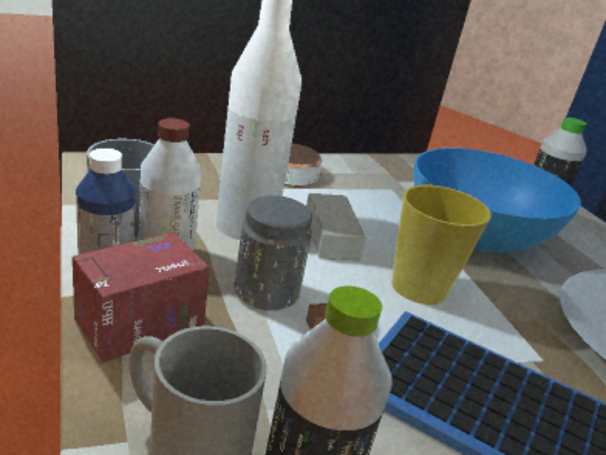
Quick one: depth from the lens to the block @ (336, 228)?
Around 0.697 meters
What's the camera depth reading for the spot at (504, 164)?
Around 0.862 meters
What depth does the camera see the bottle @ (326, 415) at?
Around 0.341 meters
